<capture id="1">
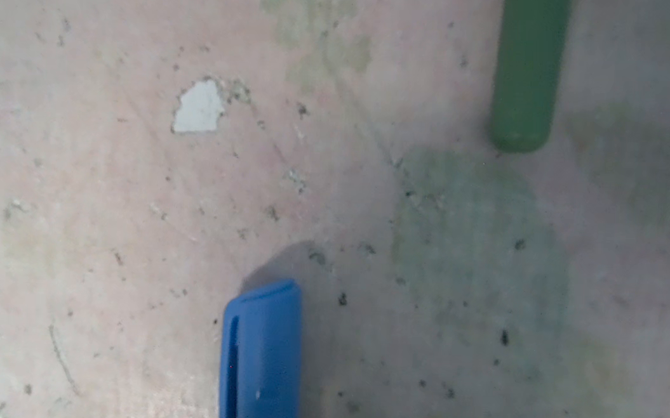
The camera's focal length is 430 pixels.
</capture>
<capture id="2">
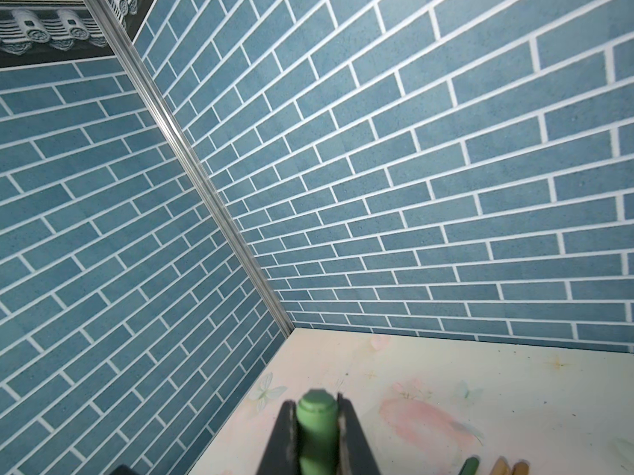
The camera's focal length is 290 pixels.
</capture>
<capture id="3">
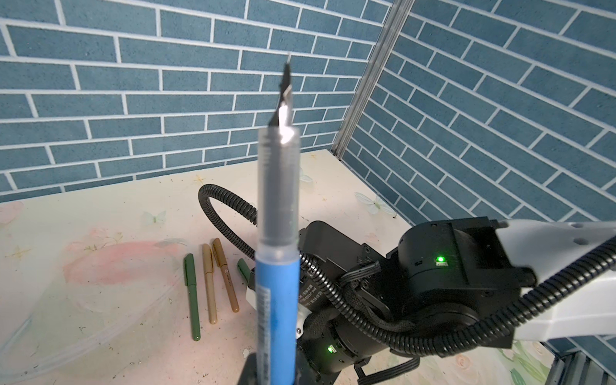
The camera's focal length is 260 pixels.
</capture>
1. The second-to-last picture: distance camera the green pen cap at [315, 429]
~3.1 inches
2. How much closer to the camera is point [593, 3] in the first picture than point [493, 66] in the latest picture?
21.4 inches
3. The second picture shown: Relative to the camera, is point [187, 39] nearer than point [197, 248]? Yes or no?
yes
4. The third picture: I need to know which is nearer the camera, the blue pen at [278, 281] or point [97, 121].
the blue pen at [278, 281]
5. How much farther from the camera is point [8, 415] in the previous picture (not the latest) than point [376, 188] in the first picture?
15.1 inches
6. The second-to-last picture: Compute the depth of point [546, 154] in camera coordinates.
~15.4 inches
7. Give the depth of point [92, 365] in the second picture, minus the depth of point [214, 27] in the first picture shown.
19.0 inches
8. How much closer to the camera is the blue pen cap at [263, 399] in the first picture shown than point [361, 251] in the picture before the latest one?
21.9 inches
